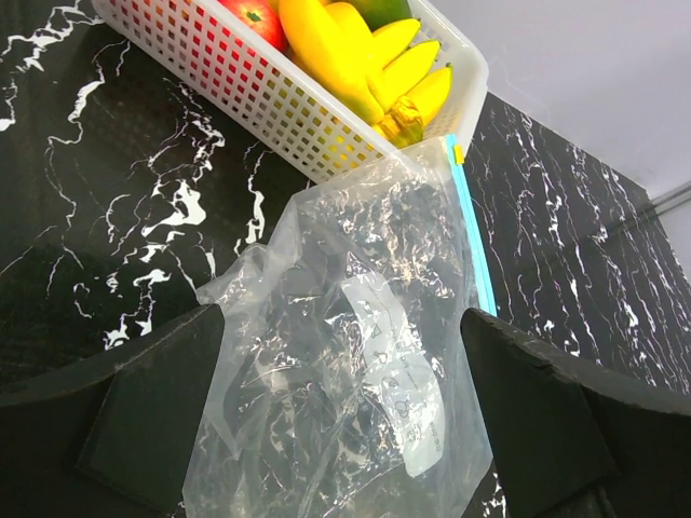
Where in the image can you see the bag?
(356,367)

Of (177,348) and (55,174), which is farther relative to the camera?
(55,174)

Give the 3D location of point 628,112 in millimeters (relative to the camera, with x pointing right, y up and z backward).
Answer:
(493, 263, -728)

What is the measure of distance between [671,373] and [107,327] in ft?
2.25

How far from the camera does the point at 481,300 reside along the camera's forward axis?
0.993 feet

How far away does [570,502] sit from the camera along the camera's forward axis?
0.261 ft

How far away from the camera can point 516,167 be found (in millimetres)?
617

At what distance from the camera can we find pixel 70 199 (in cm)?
27.0

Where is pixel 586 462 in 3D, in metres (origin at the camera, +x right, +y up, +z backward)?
(0.042, -0.035, -0.073)

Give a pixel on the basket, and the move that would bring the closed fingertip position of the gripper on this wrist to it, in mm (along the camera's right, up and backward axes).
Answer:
[270,108], offset (-57, 138, -172)

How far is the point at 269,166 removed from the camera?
1.212 ft

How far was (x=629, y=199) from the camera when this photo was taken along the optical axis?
810 millimetres

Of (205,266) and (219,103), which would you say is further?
(219,103)

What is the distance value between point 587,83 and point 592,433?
77.7cm

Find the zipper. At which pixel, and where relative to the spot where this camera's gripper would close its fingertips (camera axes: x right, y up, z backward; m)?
[472, 243], offset (0.094, 0.034, -0.161)

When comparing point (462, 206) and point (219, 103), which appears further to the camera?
point (219, 103)

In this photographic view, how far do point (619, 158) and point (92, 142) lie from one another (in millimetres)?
896

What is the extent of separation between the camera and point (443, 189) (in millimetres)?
306

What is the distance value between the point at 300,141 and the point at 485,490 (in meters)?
0.32

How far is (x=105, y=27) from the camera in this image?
346 millimetres
